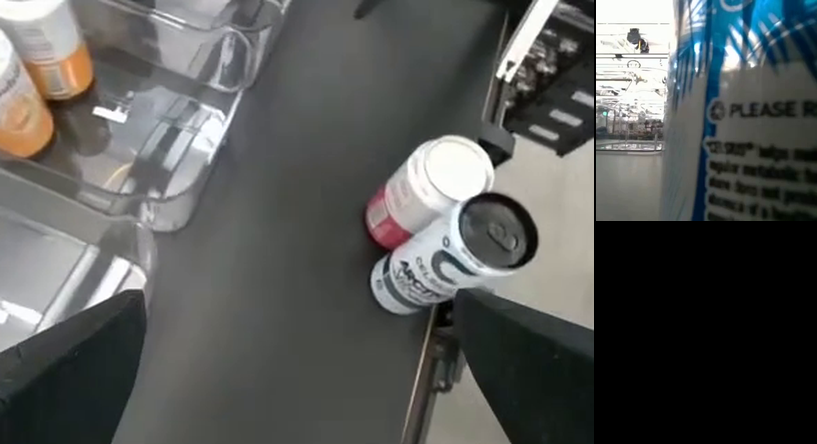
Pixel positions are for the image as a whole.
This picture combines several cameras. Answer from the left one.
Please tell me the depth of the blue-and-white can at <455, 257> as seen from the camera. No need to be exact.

29 centimeters.

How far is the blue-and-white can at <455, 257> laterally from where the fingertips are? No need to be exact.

Right by 12 centimeters.

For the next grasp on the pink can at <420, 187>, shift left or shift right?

Right.

